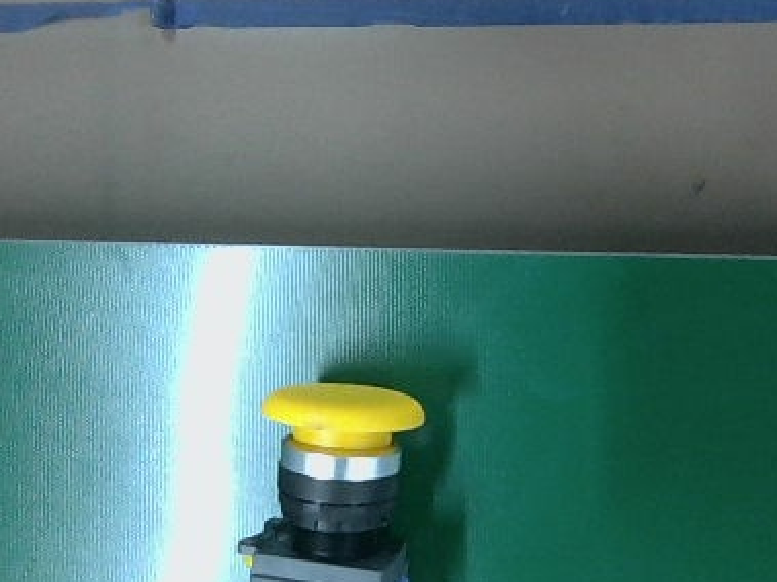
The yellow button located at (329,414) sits 0.22 m from the camera.
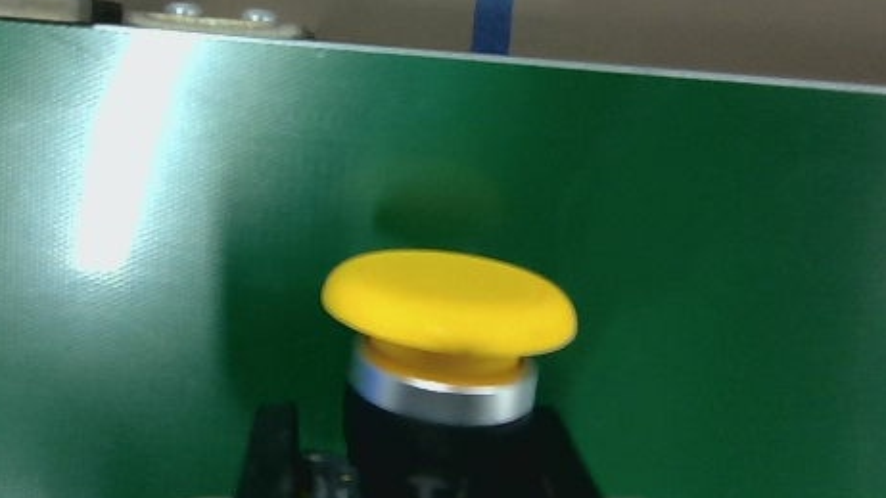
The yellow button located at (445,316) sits 0.13 m from the camera.
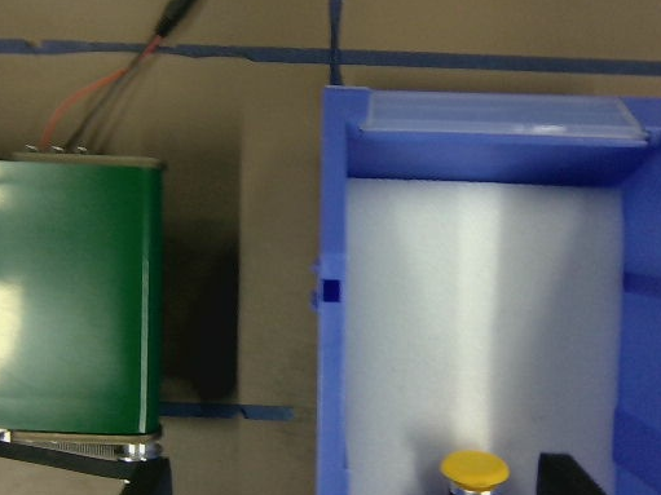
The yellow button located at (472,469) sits 0.36 m from the camera.
